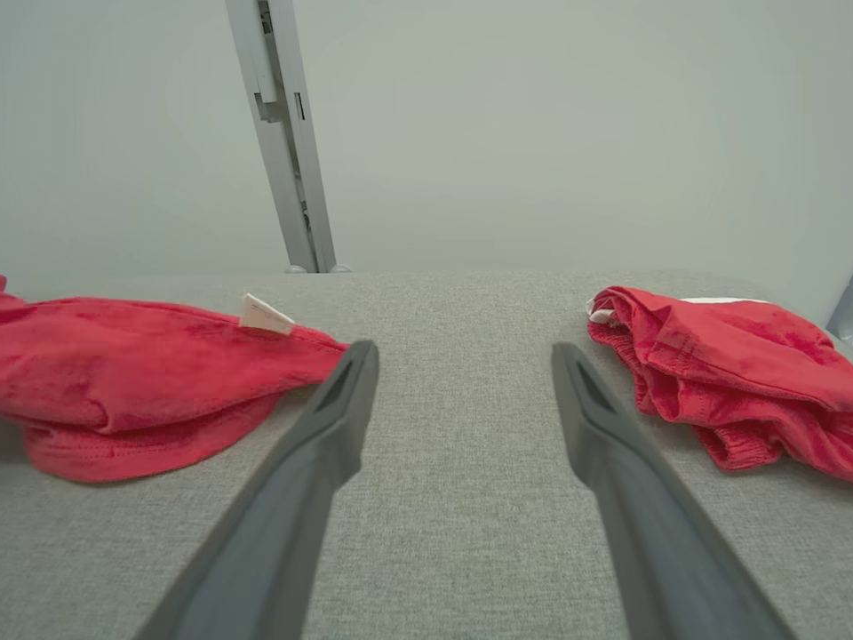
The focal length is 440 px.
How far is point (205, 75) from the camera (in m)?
0.587
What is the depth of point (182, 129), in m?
0.623
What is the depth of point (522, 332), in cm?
32.6
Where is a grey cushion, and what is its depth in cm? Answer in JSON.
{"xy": [33, 556], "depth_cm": 18.4}
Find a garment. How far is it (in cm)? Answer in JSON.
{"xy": [135, 383], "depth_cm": 20.7}
